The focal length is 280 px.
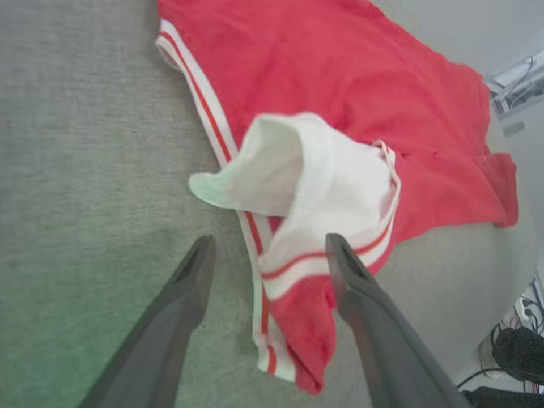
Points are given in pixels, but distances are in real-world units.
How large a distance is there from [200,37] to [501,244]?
401mm

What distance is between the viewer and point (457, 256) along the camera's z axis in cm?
26.7

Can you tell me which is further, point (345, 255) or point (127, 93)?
point (127, 93)

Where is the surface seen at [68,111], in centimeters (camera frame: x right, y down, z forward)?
(-9.1, -4.1, 12.2)

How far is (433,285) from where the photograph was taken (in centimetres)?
23.5

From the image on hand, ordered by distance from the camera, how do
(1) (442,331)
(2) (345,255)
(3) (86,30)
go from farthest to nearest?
(1) (442,331) → (3) (86,30) → (2) (345,255)

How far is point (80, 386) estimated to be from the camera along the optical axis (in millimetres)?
104

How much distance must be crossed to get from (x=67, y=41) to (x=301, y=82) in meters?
0.132

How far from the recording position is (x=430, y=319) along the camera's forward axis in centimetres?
22.6

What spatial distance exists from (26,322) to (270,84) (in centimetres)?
16.5

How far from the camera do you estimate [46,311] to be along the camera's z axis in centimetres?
10.3

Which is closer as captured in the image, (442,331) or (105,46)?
(105,46)

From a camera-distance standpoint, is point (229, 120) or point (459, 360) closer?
point (229, 120)

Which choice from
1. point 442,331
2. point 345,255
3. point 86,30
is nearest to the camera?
point 345,255

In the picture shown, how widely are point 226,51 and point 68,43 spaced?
8.0cm

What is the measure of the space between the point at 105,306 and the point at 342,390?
14.2cm

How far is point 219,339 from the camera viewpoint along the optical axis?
13.3 centimetres

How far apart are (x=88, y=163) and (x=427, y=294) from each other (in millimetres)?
253

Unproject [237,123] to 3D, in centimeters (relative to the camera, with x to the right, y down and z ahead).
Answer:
(-2.0, -4.6, 15.7)

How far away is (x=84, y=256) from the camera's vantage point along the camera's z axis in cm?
11.3

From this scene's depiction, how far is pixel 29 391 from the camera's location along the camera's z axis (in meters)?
0.096

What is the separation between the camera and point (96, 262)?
11.4 centimetres

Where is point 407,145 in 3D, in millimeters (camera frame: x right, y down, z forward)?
(119, -52, 240)
